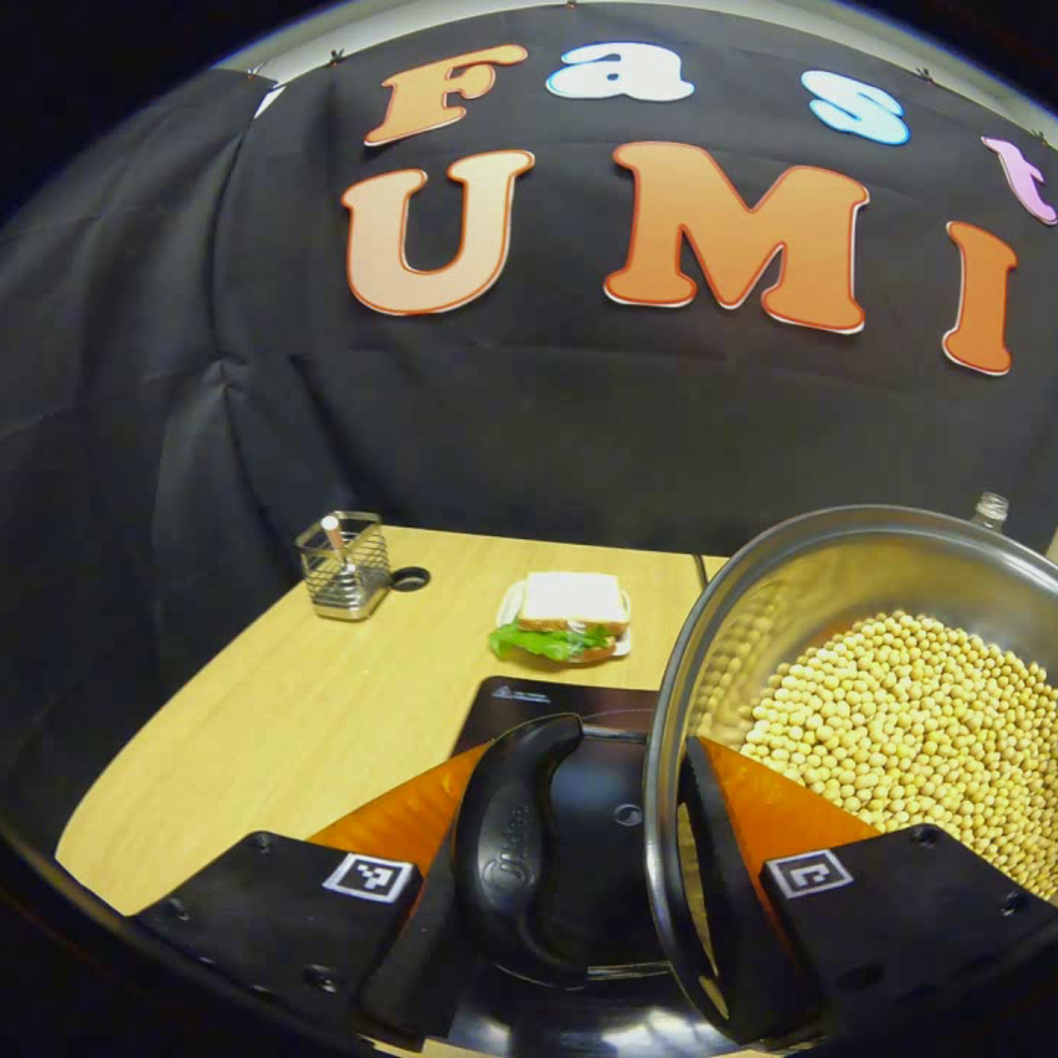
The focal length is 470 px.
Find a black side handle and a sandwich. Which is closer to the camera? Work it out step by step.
Black side handle: pixel (501, 828), depth ≈ 8.8 cm
Sandwich: pixel (566, 626), depth ≈ 45.3 cm
Compare the depths: 8.8 < 45.3
Closer to the camera: black side handle
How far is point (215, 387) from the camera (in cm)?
57.6
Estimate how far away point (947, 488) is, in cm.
56.1
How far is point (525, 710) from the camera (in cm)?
35.8
